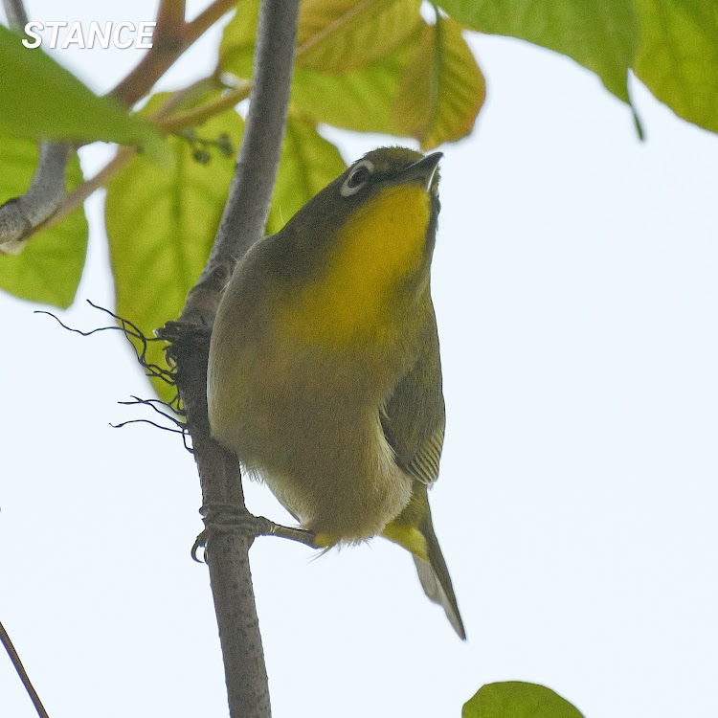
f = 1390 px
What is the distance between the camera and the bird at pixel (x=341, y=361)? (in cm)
21.5 cm, roughly.
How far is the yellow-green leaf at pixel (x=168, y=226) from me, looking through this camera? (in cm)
Maybe 22.5 cm.
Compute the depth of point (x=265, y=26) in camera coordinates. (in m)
It's 0.187 m away.
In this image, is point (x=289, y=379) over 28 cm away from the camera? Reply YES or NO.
NO.
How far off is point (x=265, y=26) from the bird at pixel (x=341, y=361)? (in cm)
The distance is about 5.4 cm.
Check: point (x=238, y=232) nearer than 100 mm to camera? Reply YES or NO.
NO.
